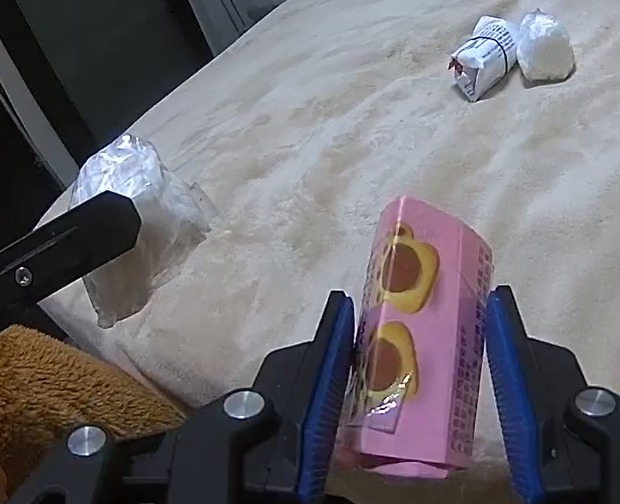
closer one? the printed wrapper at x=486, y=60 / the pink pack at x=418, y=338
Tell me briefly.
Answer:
The pink pack sits closer.
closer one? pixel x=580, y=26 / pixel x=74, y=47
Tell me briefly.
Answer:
Pixel x=580, y=26 sits closer.
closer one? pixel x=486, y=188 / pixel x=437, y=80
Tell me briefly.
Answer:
Pixel x=486, y=188 sits closer.
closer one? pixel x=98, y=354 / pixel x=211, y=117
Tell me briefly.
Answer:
Pixel x=98, y=354 sits closer.
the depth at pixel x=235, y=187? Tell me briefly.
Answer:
It's roughly 17 inches from the lens.
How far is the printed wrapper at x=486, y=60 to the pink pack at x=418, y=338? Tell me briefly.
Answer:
Best guess: 12 inches.
